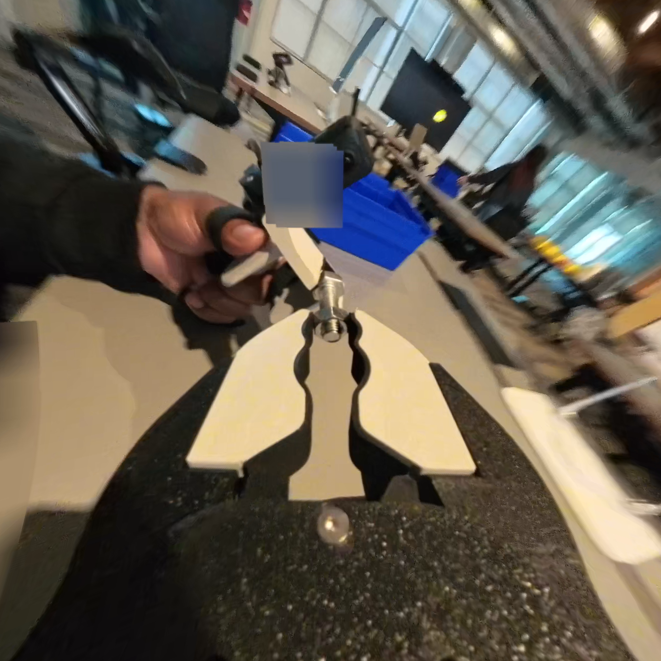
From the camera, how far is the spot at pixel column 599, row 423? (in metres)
Approximately 2.007 m
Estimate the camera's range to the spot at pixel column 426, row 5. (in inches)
Approximately 184.4 in
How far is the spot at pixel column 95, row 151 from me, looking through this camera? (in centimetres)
Approximately 40.3 cm
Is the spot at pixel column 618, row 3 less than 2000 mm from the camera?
No
